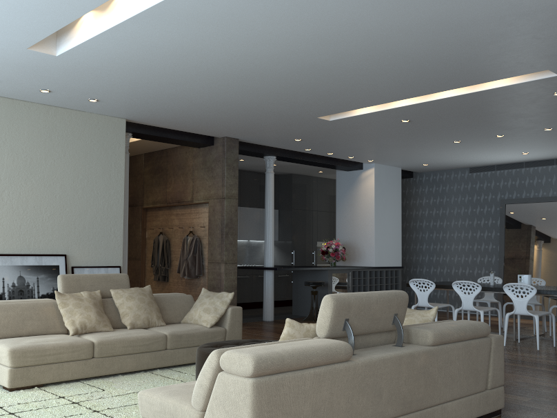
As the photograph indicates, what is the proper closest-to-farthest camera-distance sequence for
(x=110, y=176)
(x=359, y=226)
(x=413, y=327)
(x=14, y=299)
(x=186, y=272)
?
1. (x=413, y=327)
2. (x=14, y=299)
3. (x=110, y=176)
4. (x=186, y=272)
5. (x=359, y=226)

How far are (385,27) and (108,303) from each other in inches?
149

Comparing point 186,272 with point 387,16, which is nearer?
point 387,16

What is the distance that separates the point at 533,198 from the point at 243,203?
19.1ft

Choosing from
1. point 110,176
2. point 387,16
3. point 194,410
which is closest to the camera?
point 194,410

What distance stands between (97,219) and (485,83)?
197 inches

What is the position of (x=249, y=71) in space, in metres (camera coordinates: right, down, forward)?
(-0.30, -1.38, 6.14)

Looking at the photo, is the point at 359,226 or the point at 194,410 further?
the point at 359,226

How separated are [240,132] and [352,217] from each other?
4.16 meters

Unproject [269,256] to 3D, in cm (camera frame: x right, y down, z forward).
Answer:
(-15, 83, 1071)

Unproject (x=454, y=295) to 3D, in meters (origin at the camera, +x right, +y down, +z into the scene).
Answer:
(3.67, 1.81, 12.89)

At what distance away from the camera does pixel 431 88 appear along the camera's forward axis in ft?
22.2

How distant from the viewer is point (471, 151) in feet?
35.6

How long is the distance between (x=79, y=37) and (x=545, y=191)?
937 centimetres

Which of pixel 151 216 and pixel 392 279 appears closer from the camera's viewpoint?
pixel 151 216

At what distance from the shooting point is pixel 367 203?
12355 millimetres

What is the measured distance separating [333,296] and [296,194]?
34.2ft

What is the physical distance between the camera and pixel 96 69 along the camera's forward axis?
6066 mm

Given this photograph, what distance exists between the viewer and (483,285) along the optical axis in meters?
9.40

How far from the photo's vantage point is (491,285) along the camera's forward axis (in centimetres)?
937

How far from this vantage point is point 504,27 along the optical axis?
4981mm

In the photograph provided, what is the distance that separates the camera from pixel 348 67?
6030mm

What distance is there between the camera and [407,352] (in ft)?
12.3
